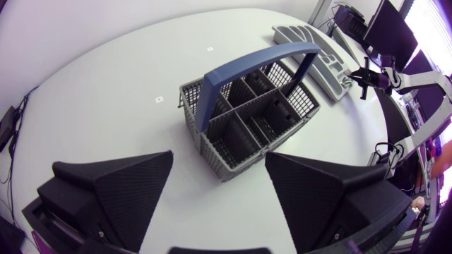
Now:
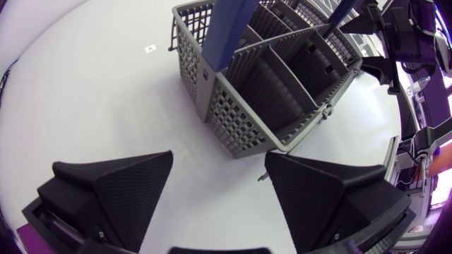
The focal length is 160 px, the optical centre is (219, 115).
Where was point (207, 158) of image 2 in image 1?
[202, 176]
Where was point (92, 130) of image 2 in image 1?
[122, 157]
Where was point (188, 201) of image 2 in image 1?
[189, 204]
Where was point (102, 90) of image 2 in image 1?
[129, 129]
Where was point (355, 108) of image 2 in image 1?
[328, 134]
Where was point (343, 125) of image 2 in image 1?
[313, 150]
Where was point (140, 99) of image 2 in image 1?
[157, 138]
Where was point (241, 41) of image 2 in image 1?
[221, 106]
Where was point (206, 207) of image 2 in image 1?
[201, 209]
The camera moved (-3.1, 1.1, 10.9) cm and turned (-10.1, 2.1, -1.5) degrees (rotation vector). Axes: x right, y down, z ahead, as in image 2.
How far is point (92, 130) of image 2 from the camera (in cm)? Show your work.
Same point in image 1: (122, 157)
Lens distortion: too large to triangulate
Estimated depth ≈ 17.7 cm
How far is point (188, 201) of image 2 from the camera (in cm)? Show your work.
Same point in image 1: (189, 204)
Lens distortion: too large to triangulate
Estimated depth ≈ 17.3 cm
